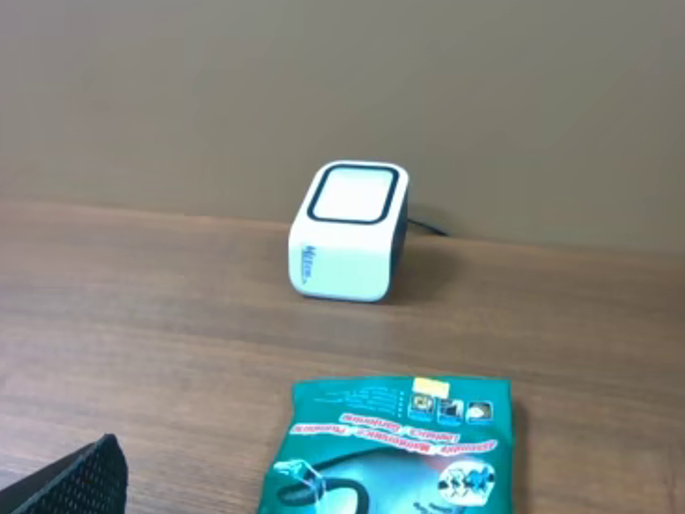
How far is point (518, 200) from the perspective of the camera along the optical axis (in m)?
0.598

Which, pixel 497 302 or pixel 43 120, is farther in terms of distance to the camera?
pixel 43 120

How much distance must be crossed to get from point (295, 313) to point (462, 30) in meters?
0.297

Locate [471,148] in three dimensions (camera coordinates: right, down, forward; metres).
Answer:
(0.129, -0.108, 0.590)

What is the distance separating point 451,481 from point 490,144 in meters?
0.365

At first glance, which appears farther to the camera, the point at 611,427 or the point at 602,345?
the point at 602,345

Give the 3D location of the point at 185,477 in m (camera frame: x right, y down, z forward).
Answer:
(-0.087, 0.124, 0.353)

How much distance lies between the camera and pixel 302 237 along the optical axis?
51.7 cm

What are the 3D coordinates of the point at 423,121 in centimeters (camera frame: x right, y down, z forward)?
(8.1, -13.4, 59.4)

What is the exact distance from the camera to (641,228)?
56.9 centimetres

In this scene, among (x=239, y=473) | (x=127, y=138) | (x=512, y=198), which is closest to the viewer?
(x=239, y=473)

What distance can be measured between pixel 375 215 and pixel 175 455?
25.0 centimetres

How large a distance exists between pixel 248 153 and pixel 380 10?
0.695ft

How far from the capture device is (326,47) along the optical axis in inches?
23.34

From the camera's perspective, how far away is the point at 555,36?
52.0cm

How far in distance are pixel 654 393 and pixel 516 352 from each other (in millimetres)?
99

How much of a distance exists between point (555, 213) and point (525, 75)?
141mm

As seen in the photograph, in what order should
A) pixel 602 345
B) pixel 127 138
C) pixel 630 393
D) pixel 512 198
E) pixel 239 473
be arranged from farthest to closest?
1. pixel 127 138
2. pixel 512 198
3. pixel 602 345
4. pixel 630 393
5. pixel 239 473

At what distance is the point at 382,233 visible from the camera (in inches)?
19.95

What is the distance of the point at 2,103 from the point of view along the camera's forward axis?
29.39 inches

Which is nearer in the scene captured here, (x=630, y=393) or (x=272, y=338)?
(x=630, y=393)

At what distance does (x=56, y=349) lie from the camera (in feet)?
1.592

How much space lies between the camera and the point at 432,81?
0.574 metres
